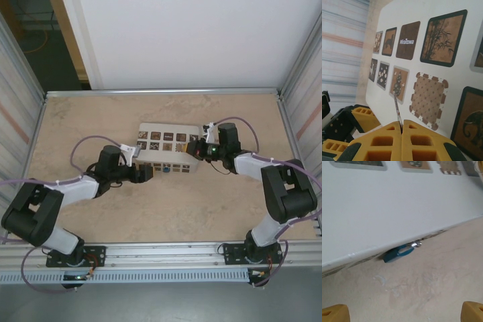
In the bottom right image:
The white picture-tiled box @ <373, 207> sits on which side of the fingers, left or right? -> The white picture-tiled box @ <373, 207> lies to the gripper's left.
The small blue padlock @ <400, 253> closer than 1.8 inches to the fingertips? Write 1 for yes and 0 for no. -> 0
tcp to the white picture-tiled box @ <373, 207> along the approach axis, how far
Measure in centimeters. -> Ignoring sideways offset, the white picture-tiled box @ <373, 207> is ahead of the fingertips along the tool axis by 3 centimeters.
